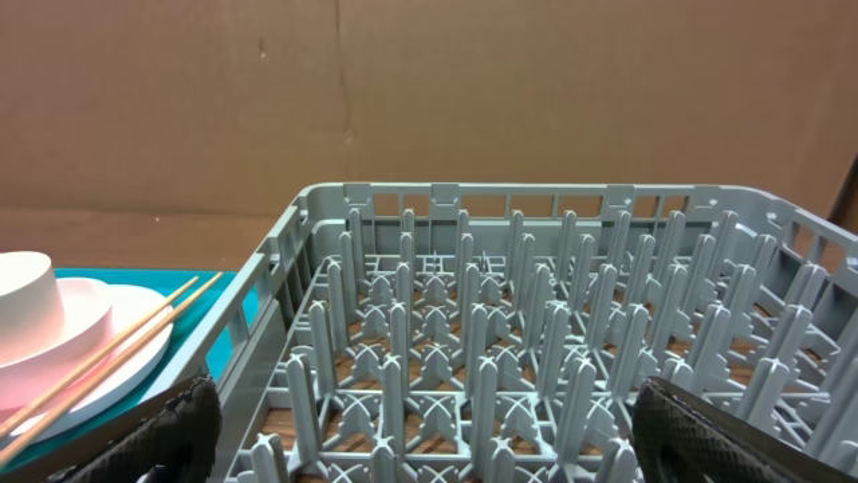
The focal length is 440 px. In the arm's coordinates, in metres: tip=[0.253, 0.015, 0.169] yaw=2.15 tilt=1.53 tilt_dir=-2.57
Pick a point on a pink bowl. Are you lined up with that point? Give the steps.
Pink bowl: pixel (31, 373)
Spot straight below the gripper: below the image
Offset right in the image ≈ -0.261 m
Offset up in the image ≈ 0.147 m
Image right, in the arm's axes = (cos(yaw), sin(yaw)) = (cos(2.15), sin(2.15)) = (-0.547, 0.837)
Image up, in the arm's axes = (-sin(yaw), cos(yaw)) = (-0.837, -0.547)
Move = offset right × image right + offset up × image up = -0.261 × (-0.547, 0.837) + 0.147 × (-0.837, -0.547) = (0.020, -0.299) m
New position = tip + move = (0.253, 0.015) + (0.020, -0.299) = (0.273, -0.284) m
Distance to move = √(0.020² + (-0.299)²) = 0.300 m
Lined up (within 0.02 m)? 0.300 ≥ 0.02, so no
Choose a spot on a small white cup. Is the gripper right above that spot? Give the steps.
Small white cup: pixel (31, 302)
Spot straight below the gripper: below the image
Offset right in the image ≈ -0.272 m
Offset up in the image ≈ 0.177 m
Image right, in the arm's axes = (cos(yaw), sin(yaw)) = (cos(2.15), sin(2.15)) = (-0.547, 0.837)
Image up, in the arm's axes = (-sin(yaw), cos(yaw)) = (-0.837, -0.547)
Move = offset right × image right + offset up × image up = -0.272 × (-0.547, 0.837) + 0.177 × (-0.837, -0.547) = (0.001, -0.324) m
New position = tip + move = (0.253, 0.015) + (0.001, -0.324) = (0.254, -0.309) m
Distance to move = √(0.001² + (-0.324)²) = 0.324 m
Lined up (within 0.02 m)? 0.324 ≥ 0.02, so no
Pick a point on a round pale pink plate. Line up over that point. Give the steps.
Round pale pink plate: pixel (136, 299)
Spot straight below the gripper: below the image
Offset right in the image ≈ -0.264 m
Offset up in the image ≈ 0.259 m
Image right, in the arm's axes = (cos(yaw), sin(yaw)) = (cos(2.15), sin(2.15)) = (-0.547, 0.837)
Image up, in the arm's axes = (-sin(yaw), cos(yaw)) = (-0.837, -0.547)
Move = offset right × image right + offset up × image up = -0.264 × (-0.547, 0.837) + 0.259 × (-0.837, -0.547) = (-0.072, -0.363) m
New position = tip + move = (0.253, 0.015) + (-0.072, -0.363) = (0.181, -0.348) m
Distance to move = √((-0.072)² + (-0.363)²) = 0.370 m
Already lined up (within 0.02 m)? 0.370 ≥ 0.02, so no
